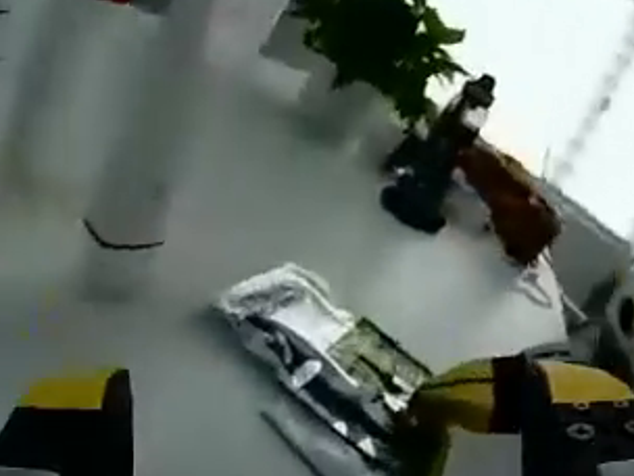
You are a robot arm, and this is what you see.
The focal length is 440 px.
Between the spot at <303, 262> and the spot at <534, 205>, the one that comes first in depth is the spot at <303, 262>.
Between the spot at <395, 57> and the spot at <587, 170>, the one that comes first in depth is the spot at <395, 57>.
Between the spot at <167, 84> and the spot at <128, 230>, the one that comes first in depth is the spot at <167, 84>.
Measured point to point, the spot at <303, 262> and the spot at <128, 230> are 7.4 inches apart.
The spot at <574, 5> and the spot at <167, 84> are 90.8 inches apart.
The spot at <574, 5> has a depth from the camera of 66.8 inches.
